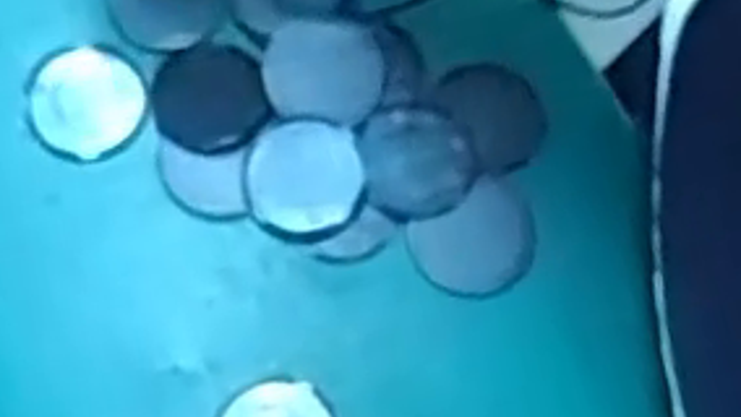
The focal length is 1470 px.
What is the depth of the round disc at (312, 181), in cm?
60.4
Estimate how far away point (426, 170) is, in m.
0.61
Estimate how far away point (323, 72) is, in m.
0.61
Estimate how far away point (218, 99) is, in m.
0.61
